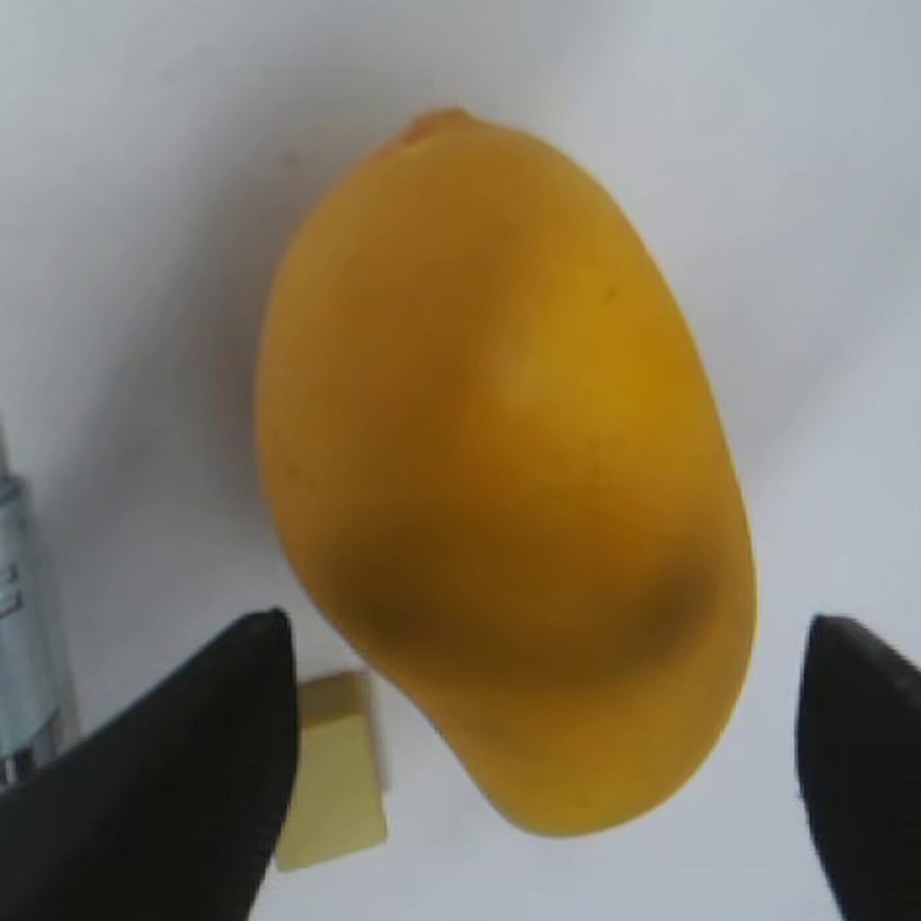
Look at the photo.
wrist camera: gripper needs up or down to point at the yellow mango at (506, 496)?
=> Move the hand up.
